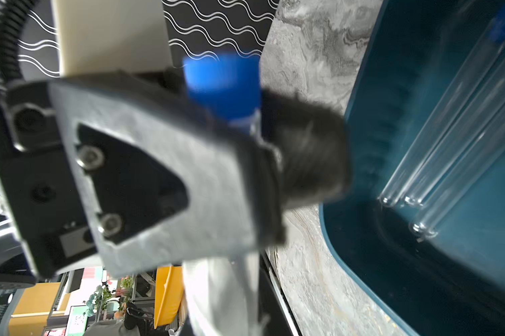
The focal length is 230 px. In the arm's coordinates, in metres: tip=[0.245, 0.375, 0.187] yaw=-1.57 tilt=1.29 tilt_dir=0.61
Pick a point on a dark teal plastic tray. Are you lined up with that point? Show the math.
Dark teal plastic tray: pixel (501, 289)
Going straight down, the gripper lands at: (453, 280)
Offset right in the image ≈ 0.023 m
Offset up in the image ≈ -0.004 m
Image right, in the arm's axes = (cos(yaw), sin(yaw)) = (cos(-1.57), sin(-1.57)) = (0.001, -1.000)
Image up, in the arm's axes = (-sin(yaw), cos(yaw)) = (1.000, 0.001)
Move = offset right × image right + offset up × image up = 0.023 × (0.001, -1.000) + (-0.004) × (1.000, 0.001) = (-0.004, -0.023) m
New position = tip + move = (0.245, 0.375) + (-0.004, -0.023) = (0.241, 0.352) m
Length of the move = √((-0.004)² + (-0.023)²) = 0.023 m
Lined up (within 0.02 m)? 0.023 ≥ 0.02, so no
